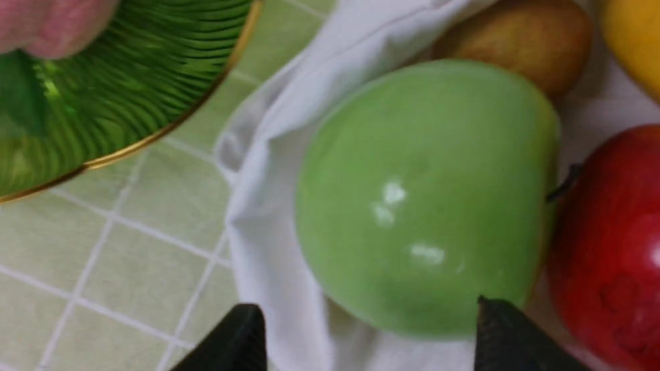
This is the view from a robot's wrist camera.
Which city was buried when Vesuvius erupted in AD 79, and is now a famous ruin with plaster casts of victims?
It was Pompeii.
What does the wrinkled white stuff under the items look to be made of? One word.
Fabric
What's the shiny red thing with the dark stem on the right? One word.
Apple
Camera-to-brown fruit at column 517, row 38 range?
201 mm
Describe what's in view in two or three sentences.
Several fruit-like items in green, red, brown and yellow sit together on the right, with the big green one in front of the dark gripper fingers. At the upper left, a ridged green dish with a gold rim holds something pink. The surface below is pale green with a grid of light lines.
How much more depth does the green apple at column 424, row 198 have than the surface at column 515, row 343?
59 mm
